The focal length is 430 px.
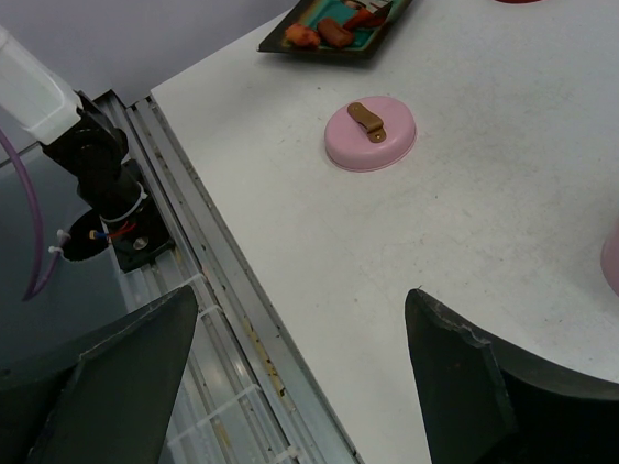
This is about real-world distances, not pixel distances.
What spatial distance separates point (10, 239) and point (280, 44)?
0.493 m

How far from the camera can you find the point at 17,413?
61 millimetres

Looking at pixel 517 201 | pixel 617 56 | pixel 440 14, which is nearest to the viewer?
pixel 517 201

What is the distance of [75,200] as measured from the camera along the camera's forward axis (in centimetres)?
63.3

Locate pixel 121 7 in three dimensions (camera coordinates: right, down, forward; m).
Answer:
(-0.305, -0.365, 0.713)

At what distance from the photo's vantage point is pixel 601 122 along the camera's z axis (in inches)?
17.26

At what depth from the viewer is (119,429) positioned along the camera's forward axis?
9.2 centimetres

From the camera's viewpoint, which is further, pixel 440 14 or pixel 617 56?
pixel 440 14

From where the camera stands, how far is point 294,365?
0.386 m

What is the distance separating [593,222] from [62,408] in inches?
16.80

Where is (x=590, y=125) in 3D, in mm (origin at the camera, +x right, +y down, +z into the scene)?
(292, -110, 440)

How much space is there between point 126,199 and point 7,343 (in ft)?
0.714

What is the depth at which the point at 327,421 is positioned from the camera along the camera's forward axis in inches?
13.71

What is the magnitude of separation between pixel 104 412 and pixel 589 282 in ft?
1.243

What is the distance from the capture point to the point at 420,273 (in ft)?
1.307

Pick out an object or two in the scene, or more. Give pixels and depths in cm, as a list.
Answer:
- metal rail (241, 343): 41.6 cm

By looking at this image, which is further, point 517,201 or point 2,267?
point 2,267

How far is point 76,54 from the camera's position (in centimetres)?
72.2
